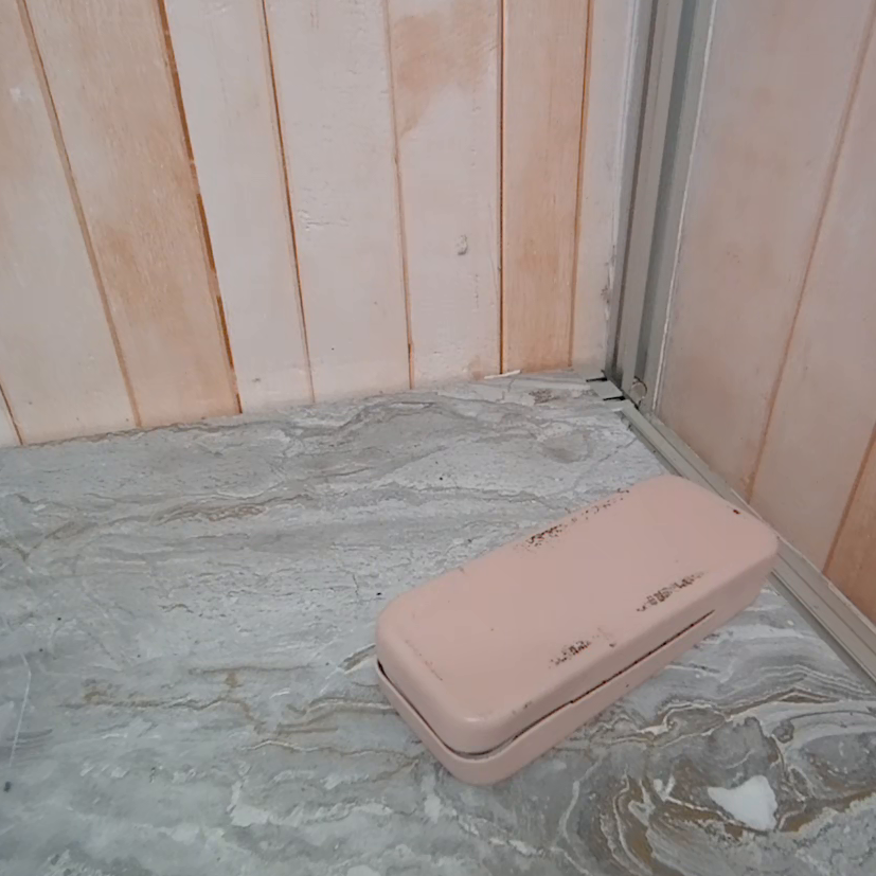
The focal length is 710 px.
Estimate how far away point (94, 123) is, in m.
0.391
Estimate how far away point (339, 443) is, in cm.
43.7
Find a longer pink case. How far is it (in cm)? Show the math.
Location: (575, 621)
Endpoints: (529, 537), (629, 690)
Span in the image = sqrt((629 - 529)^2 + (690 - 537)^2) = 183 px
Actual span ≈ 7.3 cm
Distance from the camera = focal length * actual span / span in the image = 710 * 7.3 / 183 = 28.3 cm
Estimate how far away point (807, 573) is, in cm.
36.9
